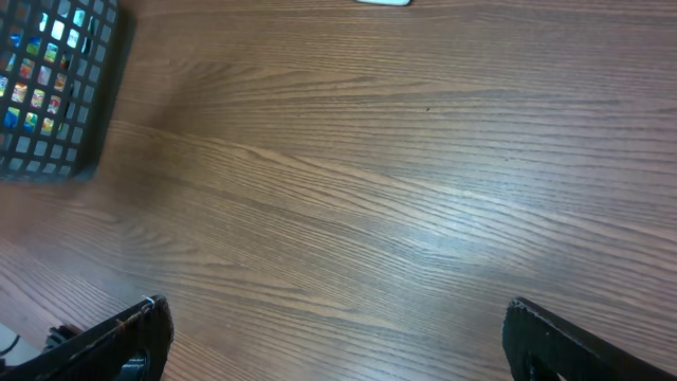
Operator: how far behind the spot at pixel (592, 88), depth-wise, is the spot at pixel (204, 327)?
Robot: Around 5.2 inches.
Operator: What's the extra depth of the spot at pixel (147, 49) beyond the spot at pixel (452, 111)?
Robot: Around 8.8 inches.
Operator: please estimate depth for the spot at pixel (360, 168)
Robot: Around 16.8 inches.
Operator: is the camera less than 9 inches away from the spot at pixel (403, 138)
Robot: No.
